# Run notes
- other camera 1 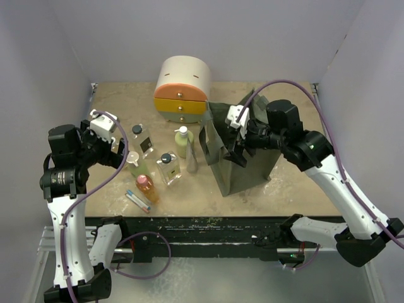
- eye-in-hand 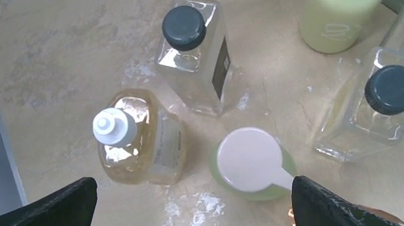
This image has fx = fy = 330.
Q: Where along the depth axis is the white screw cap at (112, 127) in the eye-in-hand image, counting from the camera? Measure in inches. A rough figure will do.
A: Around 10 inches.
